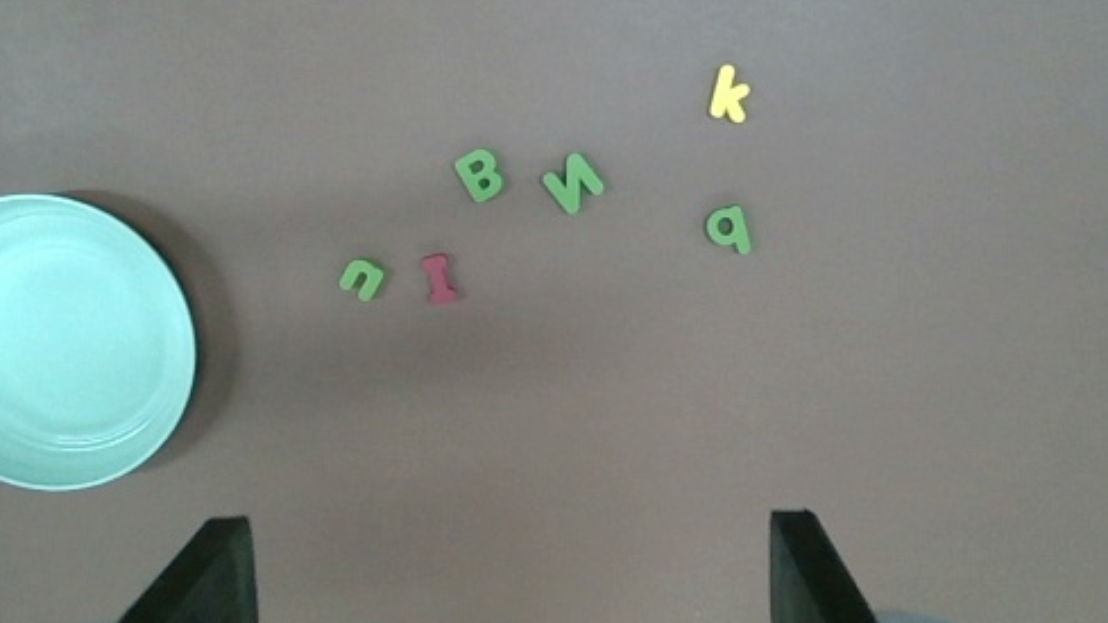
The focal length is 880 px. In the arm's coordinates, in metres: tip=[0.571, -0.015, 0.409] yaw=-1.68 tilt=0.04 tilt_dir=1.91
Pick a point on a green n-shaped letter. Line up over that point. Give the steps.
Green n-shaped letter: at (563, 186)
Going straight down, the gripper lands at: (569, 215)
Offset right in the picture ≈ -0.004 m
Offset up in the picture ≈ 0.020 m
Picture right, in the arm's axes = (cos(yaw), sin(yaw)) = (cos(-1.68), sin(-1.68)) = (-0.109, -0.994)
Picture up, in the arm's axes = (-sin(yaw), cos(yaw)) = (0.994, -0.109)
Move = offset right × picture right + offset up × picture up = -0.004 × (-0.109, -0.994) + 0.020 × (0.994, -0.109) = (0.020, 0.002) m
New position = tip + move = (0.571, -0.015) + (0.020, 0.002) = (0.591, -0.013) m
Distance to move = √(0.020² + 0.002²) = 0.02010 m
Already lined up (within 0.02 m)? 0.02010 ≥ 0.02, so no
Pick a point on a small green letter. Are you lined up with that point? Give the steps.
Small green letter: at (726, 225)
Going straight down, the gripper lands at: (569, 215)
Offset right in the picture ≈ 0.101 m
Offset up in the picture ≈ -0.007 m
Picture right, in the arm's axes = (cos(yaw), sin(yaw)) = (cos(-1.68), sin(-1.68)) = (-0.109, -0.994)
Picture up, in the arm's axes = (-sin(yaw), cos(yaw)) = (0.994, -0.109)
Move = offset right × picture right + offset up × picture up = 0.101 × (-0.109, -0.994) + (-0.007) × (0.994, -0.109) = (-0.018, -0.100) m
New position = tip + move = (0.571, -0.015) + (-0.018, -0.100) = (0.553, -0.115) m
Distance to move = √((-0.018)² + (-0.100)²) = 0.102 m
Lined up (within 0.02 m)? 0.102 ≥ 0.02, so no
